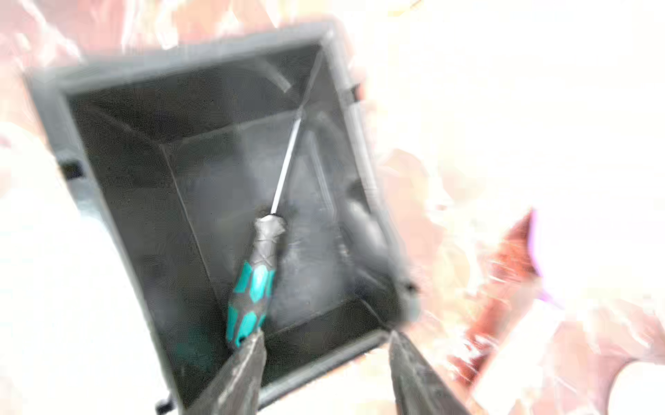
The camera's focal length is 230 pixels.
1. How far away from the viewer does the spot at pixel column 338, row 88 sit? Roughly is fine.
0.11 m
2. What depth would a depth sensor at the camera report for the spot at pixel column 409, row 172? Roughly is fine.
0.20 m
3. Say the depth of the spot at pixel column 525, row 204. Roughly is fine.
0.23 m
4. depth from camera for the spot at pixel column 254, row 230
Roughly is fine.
0.17 m
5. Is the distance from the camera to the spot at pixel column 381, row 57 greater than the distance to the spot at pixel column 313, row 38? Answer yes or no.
Yes
